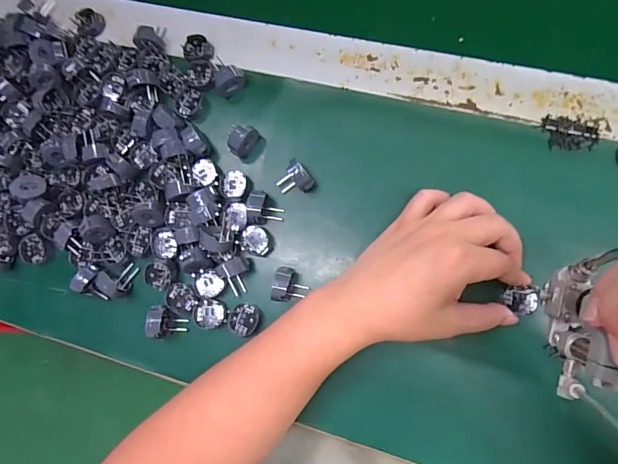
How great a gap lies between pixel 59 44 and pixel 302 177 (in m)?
0.275

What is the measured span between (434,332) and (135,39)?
14.87 inches

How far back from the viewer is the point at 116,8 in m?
0.419

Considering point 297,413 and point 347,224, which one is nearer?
point 297,413

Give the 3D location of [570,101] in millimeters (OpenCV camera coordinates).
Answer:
(219, -109, 341)

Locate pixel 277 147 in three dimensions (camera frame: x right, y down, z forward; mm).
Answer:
(-30, -79, 381)

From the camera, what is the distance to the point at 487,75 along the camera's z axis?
354 mm

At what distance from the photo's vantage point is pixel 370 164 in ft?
1.226

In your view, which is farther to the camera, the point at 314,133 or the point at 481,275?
the point at 314,133

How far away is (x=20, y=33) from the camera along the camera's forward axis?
40.5 centimetres

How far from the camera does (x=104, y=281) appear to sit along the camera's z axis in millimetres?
368

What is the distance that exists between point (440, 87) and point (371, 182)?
102 mm

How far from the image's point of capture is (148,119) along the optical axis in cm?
37.4

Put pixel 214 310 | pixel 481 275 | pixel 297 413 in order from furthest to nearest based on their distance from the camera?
pixel 214 310 → pixel 297 413 → pixel 481 275

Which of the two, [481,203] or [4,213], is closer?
[481,203]

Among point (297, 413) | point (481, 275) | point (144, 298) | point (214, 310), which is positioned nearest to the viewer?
point (481, 275)

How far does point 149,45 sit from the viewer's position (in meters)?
0.391

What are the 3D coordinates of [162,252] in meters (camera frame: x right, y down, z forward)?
(-0.134, 0.018, 0.374)

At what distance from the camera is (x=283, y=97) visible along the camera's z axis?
383 millimetres

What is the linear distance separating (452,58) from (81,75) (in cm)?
35.1

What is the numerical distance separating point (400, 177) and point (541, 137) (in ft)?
0.393

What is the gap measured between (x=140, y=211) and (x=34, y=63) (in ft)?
0.601

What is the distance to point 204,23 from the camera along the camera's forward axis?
0.402 m
